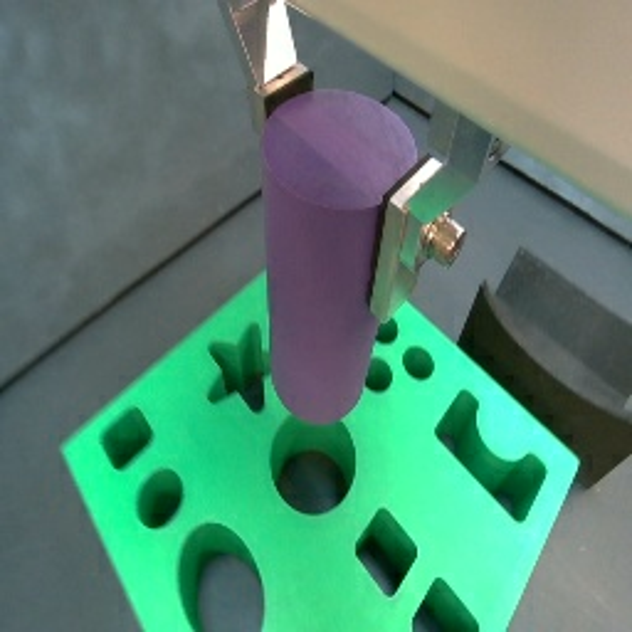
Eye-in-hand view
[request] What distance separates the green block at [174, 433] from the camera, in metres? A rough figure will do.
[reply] About 0.24 metres
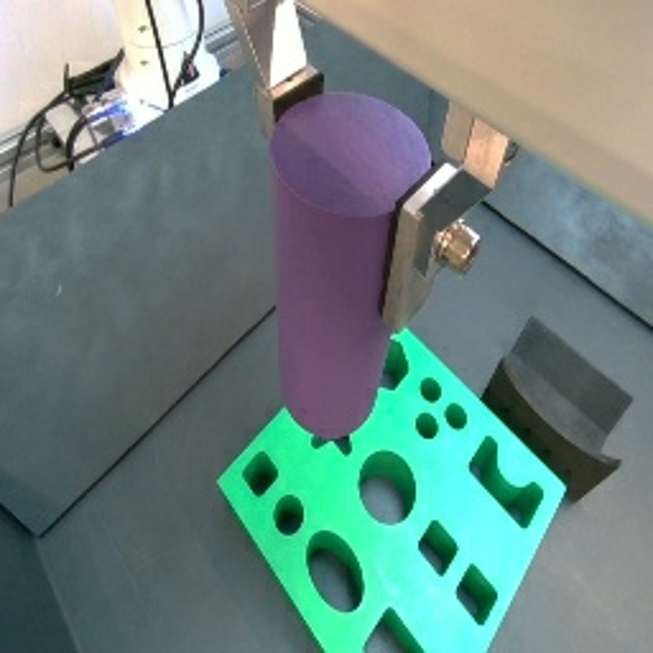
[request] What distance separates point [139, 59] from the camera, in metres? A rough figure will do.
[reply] About 0.55 metres
